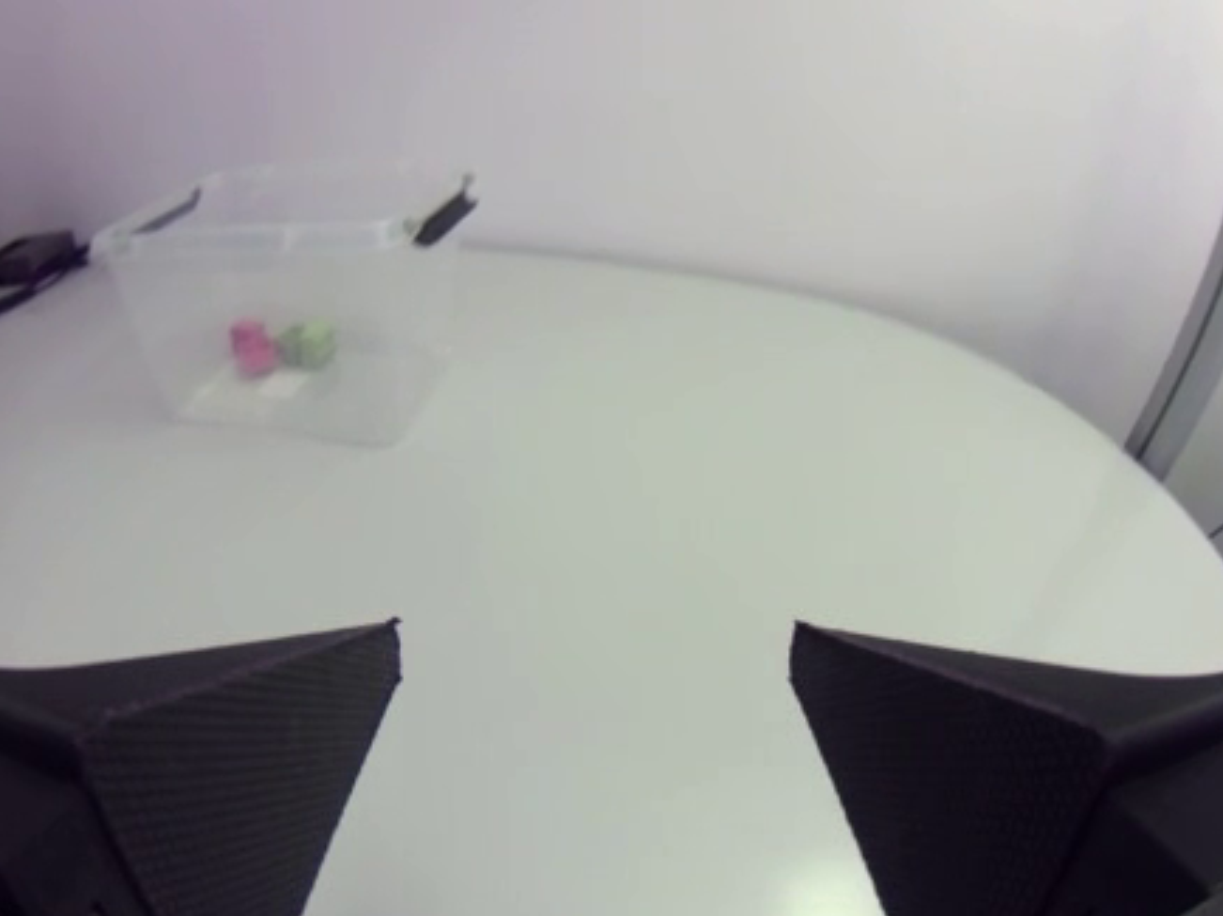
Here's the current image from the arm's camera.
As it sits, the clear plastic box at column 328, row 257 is 18.1 cm tall.
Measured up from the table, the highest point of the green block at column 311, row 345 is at 9.6 cm.
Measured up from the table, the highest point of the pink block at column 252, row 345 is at 9.4 cm.
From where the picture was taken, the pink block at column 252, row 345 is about 41.2 cm away.
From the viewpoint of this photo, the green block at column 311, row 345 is 40.8 cm away.
